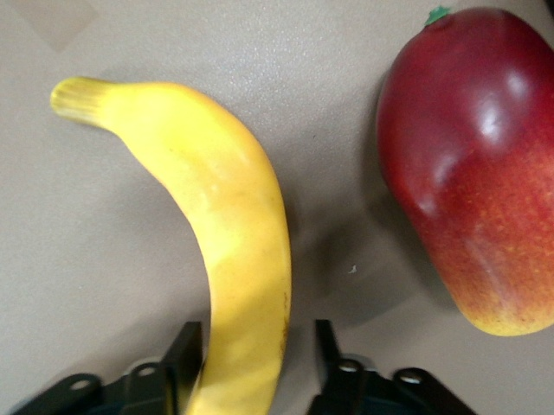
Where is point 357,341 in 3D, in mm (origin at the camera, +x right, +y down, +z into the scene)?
(39, 65, 167)

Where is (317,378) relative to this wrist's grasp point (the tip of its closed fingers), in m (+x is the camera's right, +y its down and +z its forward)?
(0.029, 0.023, 0.006)

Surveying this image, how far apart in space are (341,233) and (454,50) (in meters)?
0.08

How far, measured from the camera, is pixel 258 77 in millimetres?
138

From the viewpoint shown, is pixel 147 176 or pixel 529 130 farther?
pixel 147 176

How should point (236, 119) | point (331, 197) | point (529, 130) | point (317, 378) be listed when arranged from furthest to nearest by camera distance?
point (317, 378) → point (331, 197) → point (236, 119) → point (529, 130)

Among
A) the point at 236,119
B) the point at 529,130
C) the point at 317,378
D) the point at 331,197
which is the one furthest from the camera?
the point at 317,378

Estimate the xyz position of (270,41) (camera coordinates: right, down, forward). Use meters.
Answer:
(-0.004, -0.069, 0.135)

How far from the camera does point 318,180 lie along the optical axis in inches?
5.84

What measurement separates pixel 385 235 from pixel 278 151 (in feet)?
0.21

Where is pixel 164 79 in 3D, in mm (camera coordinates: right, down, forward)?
(-47, -54, 136)

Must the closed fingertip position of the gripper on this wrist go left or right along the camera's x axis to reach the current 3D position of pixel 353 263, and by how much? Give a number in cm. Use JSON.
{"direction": "right", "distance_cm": 4.5}

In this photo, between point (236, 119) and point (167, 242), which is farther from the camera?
point (167, 242)

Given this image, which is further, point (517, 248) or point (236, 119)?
point (236, 119)

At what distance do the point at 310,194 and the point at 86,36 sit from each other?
0.363ft

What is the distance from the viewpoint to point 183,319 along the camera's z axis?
0.525 feet

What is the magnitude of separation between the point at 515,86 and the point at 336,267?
9.8cm

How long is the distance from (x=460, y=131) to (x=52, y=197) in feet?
0.52

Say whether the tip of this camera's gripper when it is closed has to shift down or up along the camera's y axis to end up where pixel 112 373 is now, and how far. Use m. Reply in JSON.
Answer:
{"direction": "down", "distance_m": 0.018}

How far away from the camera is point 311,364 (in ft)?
0.55

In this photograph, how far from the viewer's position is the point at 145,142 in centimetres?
11.8

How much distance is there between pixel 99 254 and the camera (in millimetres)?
151

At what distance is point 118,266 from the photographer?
0.501 feet

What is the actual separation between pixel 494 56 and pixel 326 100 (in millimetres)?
63

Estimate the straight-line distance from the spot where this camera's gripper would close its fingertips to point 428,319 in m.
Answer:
0.08

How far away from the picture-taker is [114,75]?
0.14m

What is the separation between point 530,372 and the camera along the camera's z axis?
175 millimetres
